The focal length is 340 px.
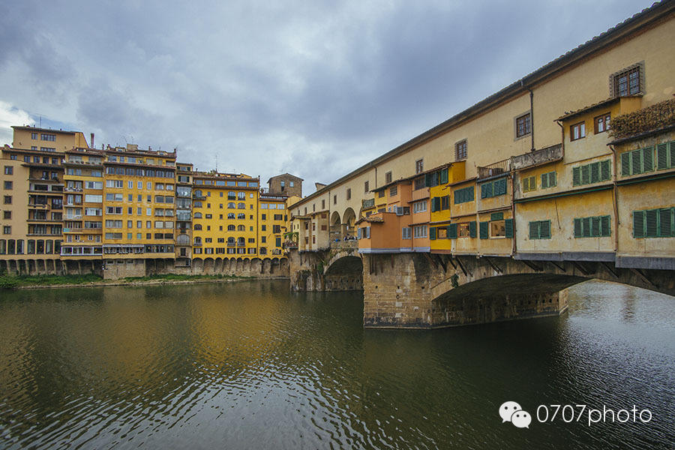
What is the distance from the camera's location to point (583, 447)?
462 inches

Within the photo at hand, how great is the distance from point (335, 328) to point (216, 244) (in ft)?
147

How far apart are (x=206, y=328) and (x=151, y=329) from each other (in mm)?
4314

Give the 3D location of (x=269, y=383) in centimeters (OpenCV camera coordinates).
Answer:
(-355, 829, 1773)

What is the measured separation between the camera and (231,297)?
44.9m

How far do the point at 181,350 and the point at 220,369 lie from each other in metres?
4.75

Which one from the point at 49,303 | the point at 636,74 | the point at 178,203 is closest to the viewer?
the point at 636,74

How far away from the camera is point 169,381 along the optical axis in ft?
59.0

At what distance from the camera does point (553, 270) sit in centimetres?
1589

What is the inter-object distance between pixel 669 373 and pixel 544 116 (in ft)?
47.3

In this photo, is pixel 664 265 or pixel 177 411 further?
pixel 177 411

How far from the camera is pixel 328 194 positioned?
148ft

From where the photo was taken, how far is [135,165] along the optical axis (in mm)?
57938

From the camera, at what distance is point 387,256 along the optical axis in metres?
26.0

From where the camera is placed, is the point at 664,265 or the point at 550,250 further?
the point at 550,250

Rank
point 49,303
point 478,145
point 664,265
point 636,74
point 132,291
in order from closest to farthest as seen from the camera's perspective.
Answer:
point 664,265, point 636,74, point 478,145, point 49,303, point 132,291

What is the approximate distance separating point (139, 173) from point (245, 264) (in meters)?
24.9

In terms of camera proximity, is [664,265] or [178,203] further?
[178,203]

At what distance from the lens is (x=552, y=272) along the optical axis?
15.9 m

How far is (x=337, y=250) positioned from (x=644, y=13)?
105 ft

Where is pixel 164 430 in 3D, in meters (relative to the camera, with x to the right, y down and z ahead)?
(-6.85, 8.13, 13.45)

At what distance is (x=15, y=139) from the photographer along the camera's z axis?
5841cm

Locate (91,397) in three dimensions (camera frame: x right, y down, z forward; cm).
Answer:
(-1169, 819, 1614)
